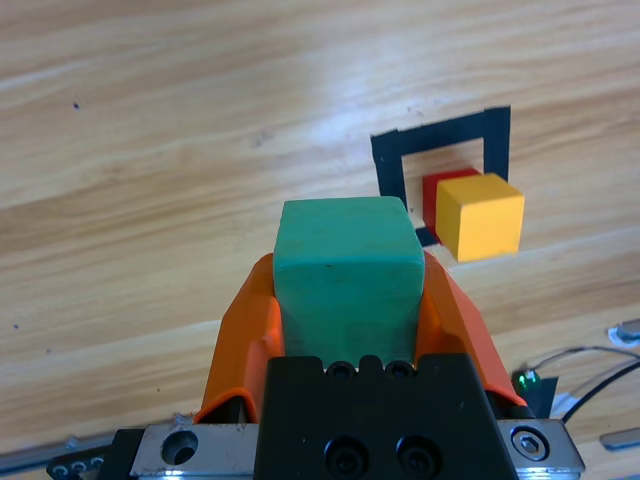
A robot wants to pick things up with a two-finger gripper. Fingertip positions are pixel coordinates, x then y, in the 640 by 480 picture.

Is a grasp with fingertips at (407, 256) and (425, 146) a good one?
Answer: No

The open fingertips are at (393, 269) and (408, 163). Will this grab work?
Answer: No

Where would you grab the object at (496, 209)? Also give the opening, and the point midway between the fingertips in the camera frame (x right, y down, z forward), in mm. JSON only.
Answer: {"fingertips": [[463, 264], [483, 145]], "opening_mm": 86, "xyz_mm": [102, -22, 260]}

